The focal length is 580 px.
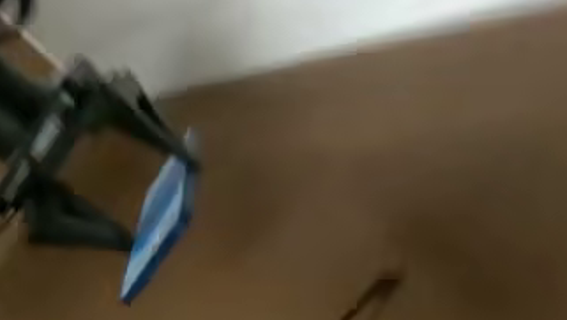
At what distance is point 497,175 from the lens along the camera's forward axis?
0.436 metres

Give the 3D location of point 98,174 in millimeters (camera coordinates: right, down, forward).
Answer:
(-292, 23, 913)

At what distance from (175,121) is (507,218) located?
580mm

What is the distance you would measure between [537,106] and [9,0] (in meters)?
0.390

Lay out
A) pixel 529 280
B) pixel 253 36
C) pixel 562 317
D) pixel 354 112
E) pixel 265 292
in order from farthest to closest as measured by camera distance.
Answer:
pixel 253 36
pixel 354 112
pixel 265 292
pixel 529 280
pixel 562 317

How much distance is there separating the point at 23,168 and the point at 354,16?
394 millimetres

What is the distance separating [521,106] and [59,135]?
354mm

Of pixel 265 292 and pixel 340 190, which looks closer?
pixel 265 292

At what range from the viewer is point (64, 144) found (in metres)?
0.349

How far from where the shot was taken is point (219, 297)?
1.742 ft

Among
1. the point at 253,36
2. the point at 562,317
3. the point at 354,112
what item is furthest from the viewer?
the point at 253,36

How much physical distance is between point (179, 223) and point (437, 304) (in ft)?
0.607

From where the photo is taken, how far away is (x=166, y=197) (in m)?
0.393

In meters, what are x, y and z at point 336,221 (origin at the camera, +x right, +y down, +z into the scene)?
(0.048, 0.055, 0.508)

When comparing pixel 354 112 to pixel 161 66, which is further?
pixel 161 66

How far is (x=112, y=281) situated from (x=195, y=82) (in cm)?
33.2

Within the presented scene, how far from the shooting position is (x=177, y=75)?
34.39 inches

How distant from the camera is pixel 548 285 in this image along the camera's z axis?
351 mm

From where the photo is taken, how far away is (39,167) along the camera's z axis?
13.77 inches

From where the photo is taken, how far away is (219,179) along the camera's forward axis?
2.221 feet

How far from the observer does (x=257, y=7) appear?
0.683 metres

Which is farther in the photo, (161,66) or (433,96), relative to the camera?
(161,66)

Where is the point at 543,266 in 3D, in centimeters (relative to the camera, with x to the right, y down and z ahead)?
(16.8, 6.9, 36.2)
